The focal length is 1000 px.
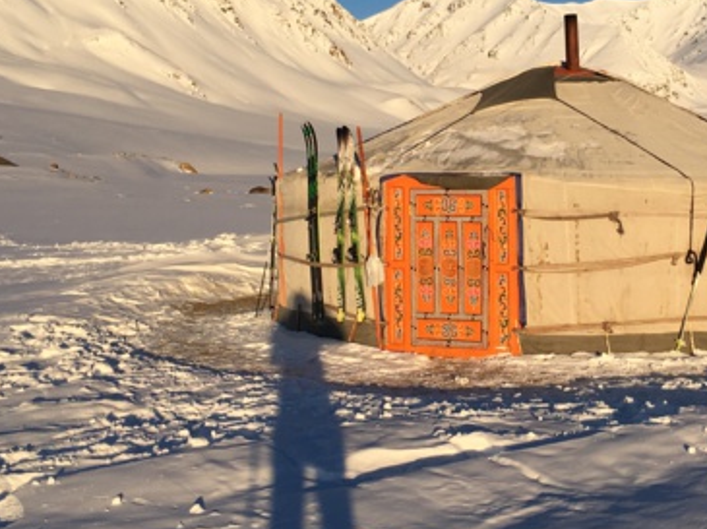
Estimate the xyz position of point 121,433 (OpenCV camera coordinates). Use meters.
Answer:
(-1.31, 0.96, 6.13)

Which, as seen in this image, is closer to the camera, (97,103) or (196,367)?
(196,367)

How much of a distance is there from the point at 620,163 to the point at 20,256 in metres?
9.61

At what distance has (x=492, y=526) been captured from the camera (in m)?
4.42

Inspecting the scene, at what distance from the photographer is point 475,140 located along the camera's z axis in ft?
31.0

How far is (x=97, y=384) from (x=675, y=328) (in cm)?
471

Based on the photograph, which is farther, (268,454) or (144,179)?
(144,179)

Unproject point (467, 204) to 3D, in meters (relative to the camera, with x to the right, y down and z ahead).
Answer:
(1.00, -0.52, 8.65)

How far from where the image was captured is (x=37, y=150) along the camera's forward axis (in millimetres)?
35150

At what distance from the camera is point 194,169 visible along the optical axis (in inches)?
1520

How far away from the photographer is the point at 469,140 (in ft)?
31.1

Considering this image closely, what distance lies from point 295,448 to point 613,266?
12.5 feet

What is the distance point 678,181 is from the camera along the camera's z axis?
8380mm

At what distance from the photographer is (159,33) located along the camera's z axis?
79.3 meters

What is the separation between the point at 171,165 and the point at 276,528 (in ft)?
110

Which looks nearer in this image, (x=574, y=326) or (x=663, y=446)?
(x=663, y=446)

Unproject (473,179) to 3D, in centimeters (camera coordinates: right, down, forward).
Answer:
(105, -74, 864)

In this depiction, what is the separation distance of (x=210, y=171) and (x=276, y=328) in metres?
30.5

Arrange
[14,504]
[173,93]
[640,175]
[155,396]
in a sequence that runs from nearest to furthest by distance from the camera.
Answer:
[14,504] → [155,396] → [640,175] → [173,93]

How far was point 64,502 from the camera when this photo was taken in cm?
499

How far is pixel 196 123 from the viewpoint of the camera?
56449mm

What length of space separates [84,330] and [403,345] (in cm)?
288

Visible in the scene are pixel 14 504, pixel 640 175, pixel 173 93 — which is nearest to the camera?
pixel 14 504
